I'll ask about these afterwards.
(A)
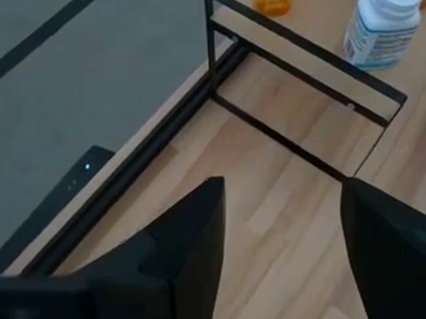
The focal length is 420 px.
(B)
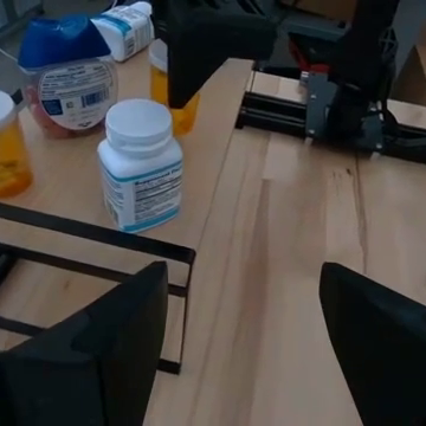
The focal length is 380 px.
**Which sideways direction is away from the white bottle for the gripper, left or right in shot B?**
right

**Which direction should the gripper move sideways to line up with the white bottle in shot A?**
right

